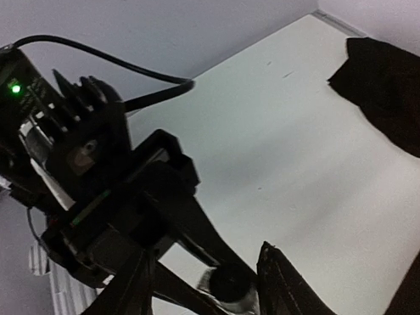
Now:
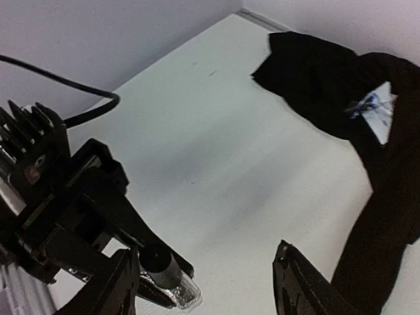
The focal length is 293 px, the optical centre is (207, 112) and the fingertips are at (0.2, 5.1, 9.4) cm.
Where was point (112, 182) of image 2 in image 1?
[180, 181]
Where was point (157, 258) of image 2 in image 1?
[232, 283]
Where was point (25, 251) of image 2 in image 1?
[69, 252]
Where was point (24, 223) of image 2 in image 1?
[72, 221]
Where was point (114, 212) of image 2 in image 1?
[180, 216]
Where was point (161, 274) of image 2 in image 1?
[236, 304]
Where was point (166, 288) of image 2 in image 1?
[234, 312]
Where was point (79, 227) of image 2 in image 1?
[137, 229]
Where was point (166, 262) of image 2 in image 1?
[243, 288]
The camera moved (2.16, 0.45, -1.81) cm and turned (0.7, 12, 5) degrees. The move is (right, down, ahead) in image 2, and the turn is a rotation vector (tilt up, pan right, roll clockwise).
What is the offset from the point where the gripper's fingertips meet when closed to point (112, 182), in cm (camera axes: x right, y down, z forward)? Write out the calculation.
In image 1: (180, 181)
Lens distortion: too large to triangulate
Estimated depth ≈ 17.1 cm
Right of the camera ≈ -5.9 cm
Down from the camera ≈ 4.4 cm
From the fingertips = (right, down, depth) − fingertips = (-5.9, 4.4, 17.1) − (0.2, 5.1, 9.4) = (-6.1, -0.7, 7.7) cm
Would closing now pinch that exact spot? no
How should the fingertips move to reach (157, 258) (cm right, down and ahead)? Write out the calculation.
In image 1: (232, 283)
Lens distortion: too large to triangulate
Estimated depth ≈ 11.8 cm
Right of the camera ≈ -2.2 cm
Down from the camera ≈ 6.5 cm
From the fingertips = (right, down, depth) − fingertips = (-2.2, 6.5, 11.8) − (0.2, 5.1, 9.4) = (-2.4, 1.4, 2.4) cm
Would closing now pinch that exact spot? no
